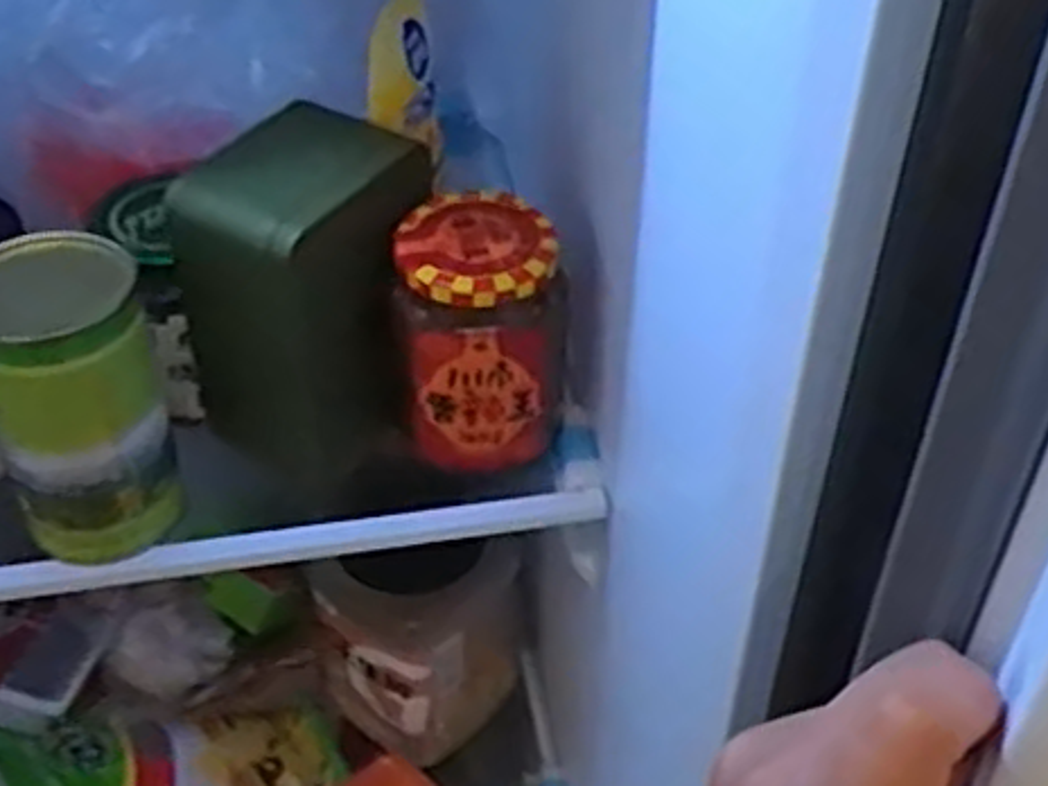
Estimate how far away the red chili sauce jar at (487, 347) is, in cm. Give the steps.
Opposite edges: (471, 189), (486, 471)
Actual span ≈ 12.0 cm
Span in the image = √((486 - 471)² + (471 - 189)²) = 282 px
Focal length ≈ 1300 px
Depth = focal length · actual span / span in the image = 1300 · 12.0 / 282 = 55.3 cm
